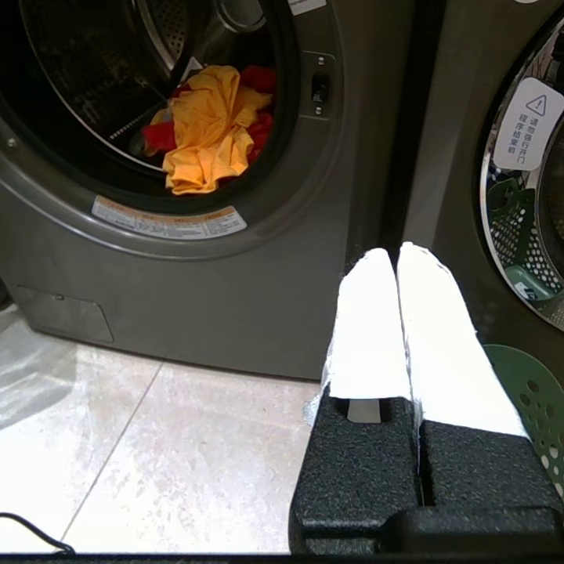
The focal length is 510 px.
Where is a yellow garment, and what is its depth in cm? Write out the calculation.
Pixel: (213, 110)
Endpoints: (189, 192), (231, 67)
Span in pixels = sqrt((231 - 189)^2 + (192 - 67)^2) = 132 px
Physical span ≈ 20.1 cm
Distance = focal length * physical span / span in pixels = 510 * 20.1 / 132 = 77.7 cm
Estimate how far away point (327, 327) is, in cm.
84.6
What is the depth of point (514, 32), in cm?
48.1
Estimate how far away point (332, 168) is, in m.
0.65
